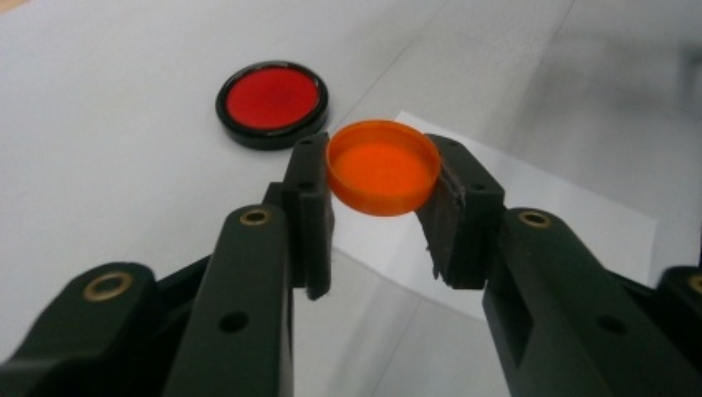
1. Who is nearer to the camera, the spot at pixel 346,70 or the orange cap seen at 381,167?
The orange cap seen at 381,167.
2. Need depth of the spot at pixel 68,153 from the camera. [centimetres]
About 21.1 cm.
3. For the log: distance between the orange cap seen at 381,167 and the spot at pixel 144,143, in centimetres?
About 19.2 cm.
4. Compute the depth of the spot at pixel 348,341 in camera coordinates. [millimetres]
About 155 mm.
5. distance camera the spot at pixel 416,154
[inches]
About 3.3 in.
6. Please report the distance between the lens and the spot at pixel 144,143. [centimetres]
About 21.6 cm.
